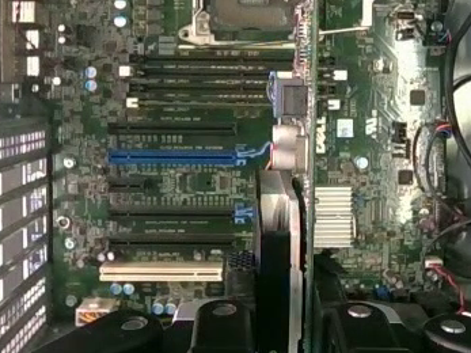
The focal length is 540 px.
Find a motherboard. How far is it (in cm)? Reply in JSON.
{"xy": [194, 72], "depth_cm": 38.1}
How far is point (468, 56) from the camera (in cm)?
39.9
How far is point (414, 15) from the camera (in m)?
0.373
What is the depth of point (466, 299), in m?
0.380
